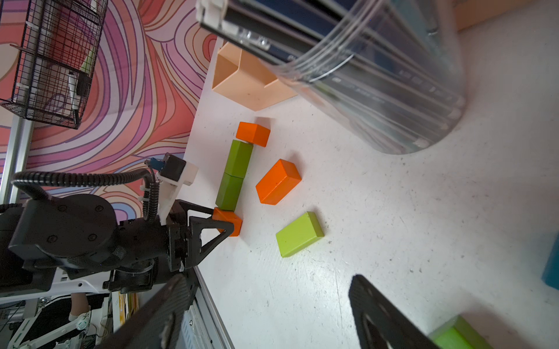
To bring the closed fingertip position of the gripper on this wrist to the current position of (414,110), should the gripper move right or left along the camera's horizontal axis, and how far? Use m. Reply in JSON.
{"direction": "right", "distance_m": 0.094}

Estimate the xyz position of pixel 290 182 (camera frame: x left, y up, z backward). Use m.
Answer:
(-0.026, -0.011, -0.259)

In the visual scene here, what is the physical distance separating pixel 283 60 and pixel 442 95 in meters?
0.116

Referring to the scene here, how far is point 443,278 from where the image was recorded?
147 millimetres

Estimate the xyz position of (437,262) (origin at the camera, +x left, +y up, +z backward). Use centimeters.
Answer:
(-12.9, -6.4, -15.1)

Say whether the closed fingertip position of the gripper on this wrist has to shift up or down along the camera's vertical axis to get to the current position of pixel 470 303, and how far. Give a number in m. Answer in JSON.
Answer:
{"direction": "down", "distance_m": 0.033}

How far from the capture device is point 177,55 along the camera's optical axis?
24.40 inches

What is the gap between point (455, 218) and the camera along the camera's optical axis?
0.484 feet

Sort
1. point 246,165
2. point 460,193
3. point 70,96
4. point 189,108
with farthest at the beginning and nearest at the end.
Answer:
point 189,108 → point 70,96 → point 246,165 → point 460,193

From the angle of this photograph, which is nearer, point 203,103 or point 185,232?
point 185,232

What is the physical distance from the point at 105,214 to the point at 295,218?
8.35 inches

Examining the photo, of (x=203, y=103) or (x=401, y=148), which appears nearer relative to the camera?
(x=401, y=148)

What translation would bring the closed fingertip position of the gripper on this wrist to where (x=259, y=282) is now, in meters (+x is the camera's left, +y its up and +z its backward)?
(0.017, -0.100, -0.194)

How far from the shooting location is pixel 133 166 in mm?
640

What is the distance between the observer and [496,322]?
125 millimetres

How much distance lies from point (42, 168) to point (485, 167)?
86.4cm

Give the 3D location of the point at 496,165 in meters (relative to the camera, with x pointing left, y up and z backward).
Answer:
(-0.159, 0.005, -0.137)

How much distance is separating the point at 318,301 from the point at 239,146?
0.247 m

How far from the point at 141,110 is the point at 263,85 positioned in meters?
0.514

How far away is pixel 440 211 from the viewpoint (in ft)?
0.507

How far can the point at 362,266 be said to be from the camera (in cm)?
19.0

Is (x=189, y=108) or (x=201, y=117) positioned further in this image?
(x=189, y=108)

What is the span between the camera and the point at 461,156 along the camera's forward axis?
151mm

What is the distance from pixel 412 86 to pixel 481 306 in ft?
0.472

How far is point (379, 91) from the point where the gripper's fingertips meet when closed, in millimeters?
112

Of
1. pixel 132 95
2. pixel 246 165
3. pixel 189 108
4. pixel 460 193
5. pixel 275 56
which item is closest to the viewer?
pixel 275 56

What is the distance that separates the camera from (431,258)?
0.153 m
